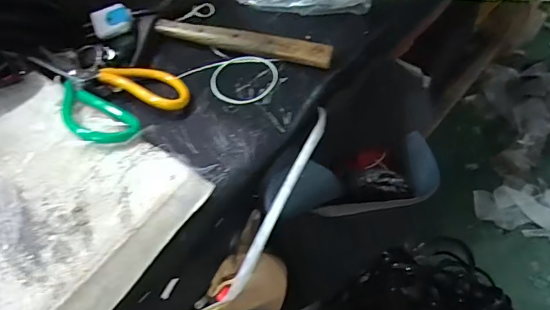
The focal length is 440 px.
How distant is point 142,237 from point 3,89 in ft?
0.791

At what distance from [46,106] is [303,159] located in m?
0.259

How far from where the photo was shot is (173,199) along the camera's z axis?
14.56 inches

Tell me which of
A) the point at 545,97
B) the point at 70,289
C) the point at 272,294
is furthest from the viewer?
the point at 545,97

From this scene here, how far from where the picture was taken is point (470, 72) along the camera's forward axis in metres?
1.341

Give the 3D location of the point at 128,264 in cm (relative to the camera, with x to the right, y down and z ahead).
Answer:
(-11.4, 8.6, 34.4)

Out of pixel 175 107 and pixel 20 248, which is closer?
pixel 20 248

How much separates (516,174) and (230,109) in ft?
3.337

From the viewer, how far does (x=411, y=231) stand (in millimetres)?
1059

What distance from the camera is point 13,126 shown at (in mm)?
427

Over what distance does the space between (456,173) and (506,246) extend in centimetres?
21.7

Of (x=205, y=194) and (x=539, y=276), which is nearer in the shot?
(x=205, y=194)

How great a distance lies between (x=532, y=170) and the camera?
1191mm

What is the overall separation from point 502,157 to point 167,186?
1.130 meters

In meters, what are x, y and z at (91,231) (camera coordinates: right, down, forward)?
(-0.147, 0.062, 0.351)

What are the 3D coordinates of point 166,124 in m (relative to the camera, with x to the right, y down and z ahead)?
(-0.111, -0.031, 0.447)

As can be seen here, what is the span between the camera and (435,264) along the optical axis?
3.366 ft

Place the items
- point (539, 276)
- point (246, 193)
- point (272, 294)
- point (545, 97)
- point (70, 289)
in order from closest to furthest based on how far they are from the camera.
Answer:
1. point (70, 289)
2. point (246, 193)
3. point (272, 294)
4. point (539, 276)
5. point (545, 97)

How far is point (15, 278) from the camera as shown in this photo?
330 millimetres

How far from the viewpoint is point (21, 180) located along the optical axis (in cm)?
38.5

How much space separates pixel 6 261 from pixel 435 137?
1.092 metres

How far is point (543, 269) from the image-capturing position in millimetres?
1033

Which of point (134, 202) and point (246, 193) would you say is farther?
point (246, 193)
